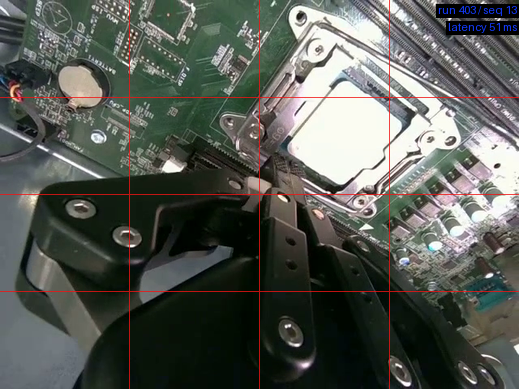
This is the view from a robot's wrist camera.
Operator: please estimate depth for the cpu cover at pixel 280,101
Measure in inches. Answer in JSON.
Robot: {"value_in": 5.7}
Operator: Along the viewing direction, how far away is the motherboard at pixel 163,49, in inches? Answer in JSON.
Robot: {"value_in": 5.5}
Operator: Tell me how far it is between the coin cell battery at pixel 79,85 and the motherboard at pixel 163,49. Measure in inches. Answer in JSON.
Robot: {"value_in": 1.7}
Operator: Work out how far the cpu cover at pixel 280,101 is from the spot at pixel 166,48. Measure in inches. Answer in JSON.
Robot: {"value_in": 2.2}
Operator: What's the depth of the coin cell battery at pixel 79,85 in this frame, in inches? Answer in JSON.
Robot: {"value_in": 5.7}
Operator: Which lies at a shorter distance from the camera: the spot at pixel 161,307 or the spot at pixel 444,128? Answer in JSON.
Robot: {"value": "spot at pixel 161,307"}
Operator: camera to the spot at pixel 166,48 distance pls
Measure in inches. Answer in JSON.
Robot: {"value_in": 5.5}
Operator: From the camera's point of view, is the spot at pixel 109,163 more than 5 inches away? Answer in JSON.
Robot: {"value": true}
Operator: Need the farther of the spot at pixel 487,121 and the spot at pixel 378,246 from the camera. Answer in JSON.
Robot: {"value": "spot at pixel 378,246"}
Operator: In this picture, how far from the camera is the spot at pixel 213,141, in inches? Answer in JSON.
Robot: {"value_in": 6.5}
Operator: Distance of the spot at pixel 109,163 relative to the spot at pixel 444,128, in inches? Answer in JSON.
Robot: {"value_in": 6.8}
